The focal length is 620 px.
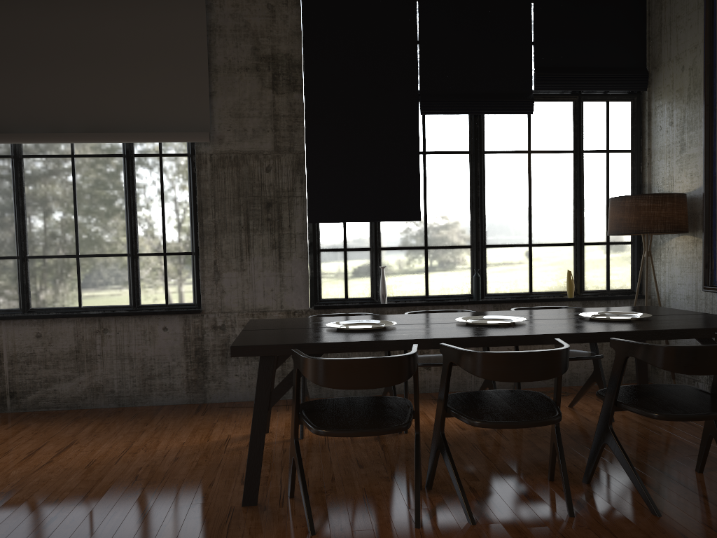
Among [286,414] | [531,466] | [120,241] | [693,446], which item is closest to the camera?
[531,466]

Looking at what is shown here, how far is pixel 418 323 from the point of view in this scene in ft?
15.7

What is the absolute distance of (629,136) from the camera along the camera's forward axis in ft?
23.0

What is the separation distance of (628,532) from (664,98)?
16.5ft

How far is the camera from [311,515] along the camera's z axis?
3496 millimetres

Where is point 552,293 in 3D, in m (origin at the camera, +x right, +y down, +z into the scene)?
(2.20, 0.05, 7.01)

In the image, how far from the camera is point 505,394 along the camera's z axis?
161 inches

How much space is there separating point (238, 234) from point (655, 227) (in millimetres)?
4165

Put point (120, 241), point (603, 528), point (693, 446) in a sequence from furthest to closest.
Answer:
1. point (120, 241)
2. point (693, 446)
3. point (603, 528)

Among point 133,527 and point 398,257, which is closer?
point 133,527

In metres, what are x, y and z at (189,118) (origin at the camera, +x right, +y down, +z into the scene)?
(-1.74, -1.75, 6.39)

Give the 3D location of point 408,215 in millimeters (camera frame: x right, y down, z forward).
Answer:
(543, -798, 6732)

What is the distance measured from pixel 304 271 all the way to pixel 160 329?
1.62 m

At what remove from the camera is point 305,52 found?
6531mm

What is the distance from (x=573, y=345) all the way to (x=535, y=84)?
291 centimetres

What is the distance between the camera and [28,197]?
642cm

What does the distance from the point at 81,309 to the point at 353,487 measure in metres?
3.90

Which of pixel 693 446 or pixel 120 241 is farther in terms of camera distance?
pixel 120 241

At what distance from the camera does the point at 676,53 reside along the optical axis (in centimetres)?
643

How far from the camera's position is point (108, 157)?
6.47 m

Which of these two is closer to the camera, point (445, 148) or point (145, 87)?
point (145, 87)

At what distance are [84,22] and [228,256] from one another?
2.73 m

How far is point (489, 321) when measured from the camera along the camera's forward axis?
4795 mm
